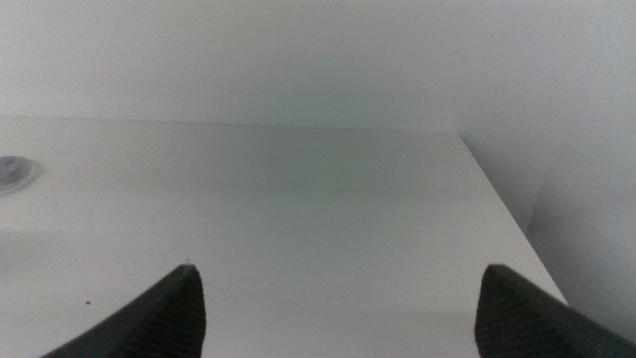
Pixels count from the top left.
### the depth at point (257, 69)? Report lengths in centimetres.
59.4 cm

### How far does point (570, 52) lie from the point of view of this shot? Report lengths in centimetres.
57.7 cm

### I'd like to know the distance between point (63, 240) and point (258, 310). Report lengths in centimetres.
19.6 cm

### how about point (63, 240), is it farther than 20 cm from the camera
yes

